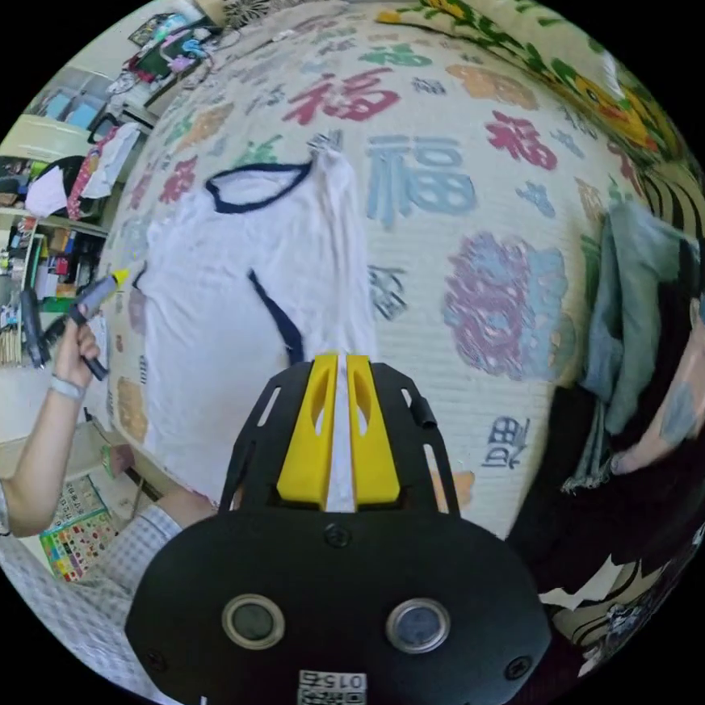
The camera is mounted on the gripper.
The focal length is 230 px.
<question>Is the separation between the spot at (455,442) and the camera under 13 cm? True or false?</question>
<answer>false</answer>
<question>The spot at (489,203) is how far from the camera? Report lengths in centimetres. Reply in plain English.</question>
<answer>Relative to the camera, the spot at (489,203) sits at a depth of 20.5 cm.</answer>
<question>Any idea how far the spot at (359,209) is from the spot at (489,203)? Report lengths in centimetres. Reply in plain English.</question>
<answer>Measured in 3D, the distance from the spot at (359,209) to the spot at (489,203) is 15.5 cm.</answer>
